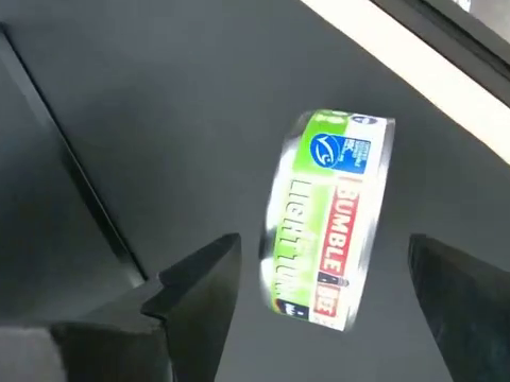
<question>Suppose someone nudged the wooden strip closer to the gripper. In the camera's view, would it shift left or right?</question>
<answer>left</answer>
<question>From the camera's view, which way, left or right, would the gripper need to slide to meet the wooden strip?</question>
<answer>right</answer>
